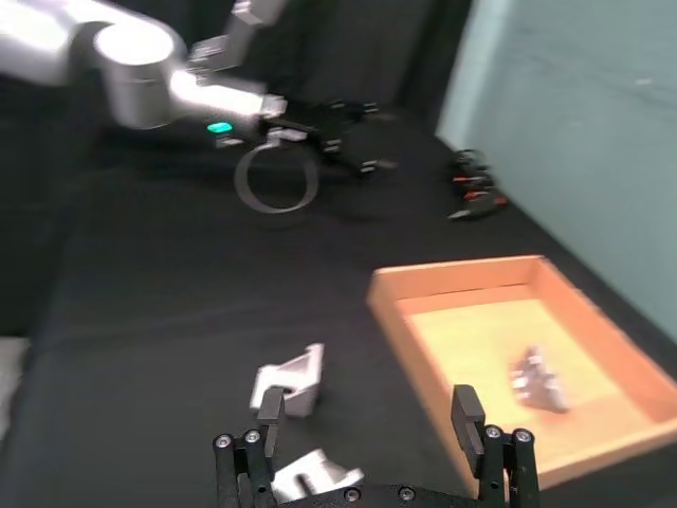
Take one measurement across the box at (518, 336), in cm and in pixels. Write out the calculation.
Real size ≈ 20.4 cm
Edge pixels: (479, 261), (590, 471)
Size in the image = √((590 − 479)² + (471 − 261)²) = 238 px
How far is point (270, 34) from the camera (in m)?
0.83
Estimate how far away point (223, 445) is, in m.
0.13
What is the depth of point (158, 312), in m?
0.35
